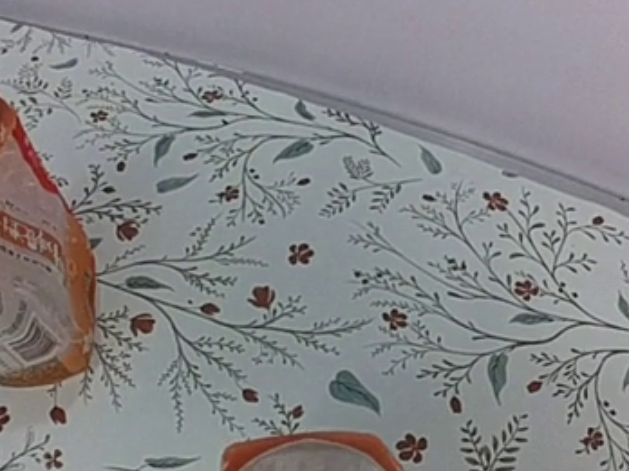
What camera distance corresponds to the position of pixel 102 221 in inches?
15.88

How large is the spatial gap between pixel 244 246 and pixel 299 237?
35mm

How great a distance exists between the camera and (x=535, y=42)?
39.3 cm

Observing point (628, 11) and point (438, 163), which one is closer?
point (628, 11)

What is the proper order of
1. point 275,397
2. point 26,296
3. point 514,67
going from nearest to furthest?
point 26,296 → point 275,397 → point 514,67

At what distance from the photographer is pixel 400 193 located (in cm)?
42.6

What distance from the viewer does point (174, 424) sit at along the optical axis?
31.7 centimetres

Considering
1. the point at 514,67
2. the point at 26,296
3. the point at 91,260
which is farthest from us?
the point at 514,67

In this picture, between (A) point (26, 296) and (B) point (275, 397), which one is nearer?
(A) point (26, 296)

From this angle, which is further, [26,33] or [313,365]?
[26,33]

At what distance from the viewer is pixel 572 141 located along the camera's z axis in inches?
17.26

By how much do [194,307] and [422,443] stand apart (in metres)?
0.15

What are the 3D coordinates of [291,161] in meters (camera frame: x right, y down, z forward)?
(-0.016, -0.053, 0.443)

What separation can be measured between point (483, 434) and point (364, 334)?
90mm

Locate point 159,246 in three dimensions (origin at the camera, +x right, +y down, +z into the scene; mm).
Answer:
(-100, 7, 391)

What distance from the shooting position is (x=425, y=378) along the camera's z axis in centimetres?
33.9

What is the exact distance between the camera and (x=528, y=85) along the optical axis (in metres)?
0.42

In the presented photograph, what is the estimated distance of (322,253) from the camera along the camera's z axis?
1.284 feet

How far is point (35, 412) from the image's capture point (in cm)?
31.5

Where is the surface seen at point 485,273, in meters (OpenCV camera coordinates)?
(0.110, 0.024, 0.385)

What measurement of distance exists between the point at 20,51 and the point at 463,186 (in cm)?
42.7

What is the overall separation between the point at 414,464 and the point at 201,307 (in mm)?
154

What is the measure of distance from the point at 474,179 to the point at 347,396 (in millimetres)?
194
